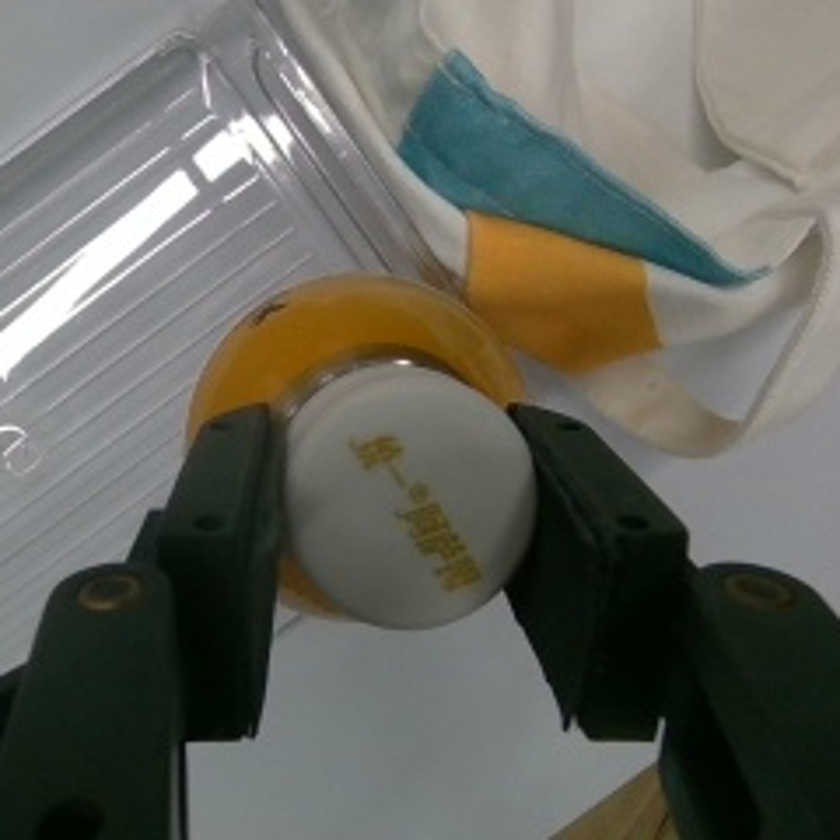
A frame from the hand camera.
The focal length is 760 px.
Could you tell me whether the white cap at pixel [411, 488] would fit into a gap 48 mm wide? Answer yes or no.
yes

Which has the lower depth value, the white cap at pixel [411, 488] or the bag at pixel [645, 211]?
The nearer to the camera, of the white cap at pixel [411, 488] and the bag at pixel [645, 211], is the white cap.

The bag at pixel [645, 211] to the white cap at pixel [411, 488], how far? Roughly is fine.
The real-world distance between the bag at pixel [645, 211] and the white cap at pixel [411, 488] is approximately 0.11 m.

